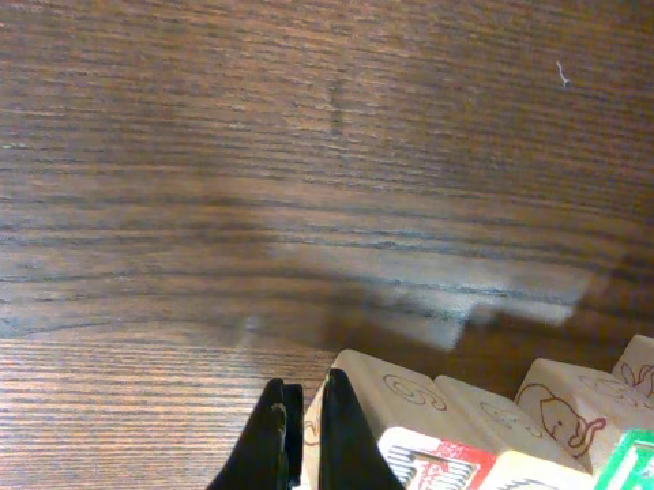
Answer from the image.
pixel (551,434) range from camera = 12.1 centimetres.
proximity winner pixel (7,260) vs pixel (568,369) = Pixel (7,260).
pixel (228,184) distance from viewpoint = 9.7 centimetres.
pixel (0,311) camera distance = 9.1 centimetres.
spatial distance pixel (0,311) to pixel (568,369) = 14.9 centimetres.
